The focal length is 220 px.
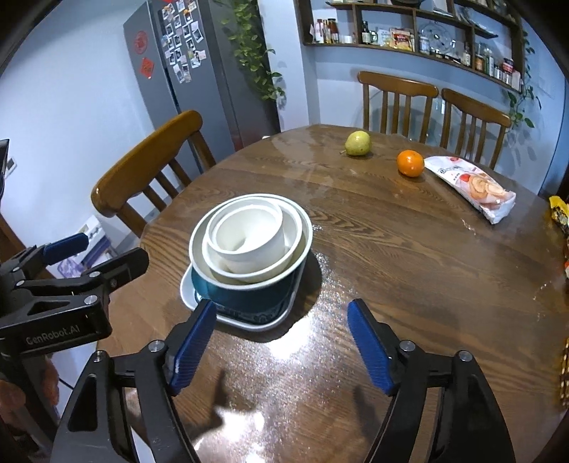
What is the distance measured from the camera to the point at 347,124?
1.309 metres

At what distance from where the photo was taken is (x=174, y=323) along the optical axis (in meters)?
0.255

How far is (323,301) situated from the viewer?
0.252m

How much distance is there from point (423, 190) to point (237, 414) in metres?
0.467

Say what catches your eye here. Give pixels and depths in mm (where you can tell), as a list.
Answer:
- desk [391,267]: 266 mm
- nested bowls [249,246]

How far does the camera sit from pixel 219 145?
122.2 cm

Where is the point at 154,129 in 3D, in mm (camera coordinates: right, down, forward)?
(-1051, -940, 1402)

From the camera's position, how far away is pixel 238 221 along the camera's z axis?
10.18 inches

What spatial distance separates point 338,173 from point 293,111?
1.122 meters

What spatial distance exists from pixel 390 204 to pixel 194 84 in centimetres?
121.7

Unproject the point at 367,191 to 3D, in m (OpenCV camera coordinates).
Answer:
(0.155, -0.096, 0.373)

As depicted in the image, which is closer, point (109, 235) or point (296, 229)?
point (296, 229)

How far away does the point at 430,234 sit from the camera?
29.0 cm

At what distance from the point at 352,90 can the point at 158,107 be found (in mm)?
1348

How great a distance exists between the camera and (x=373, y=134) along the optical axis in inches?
21.17

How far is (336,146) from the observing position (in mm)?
502

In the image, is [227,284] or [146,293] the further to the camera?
[146,293]
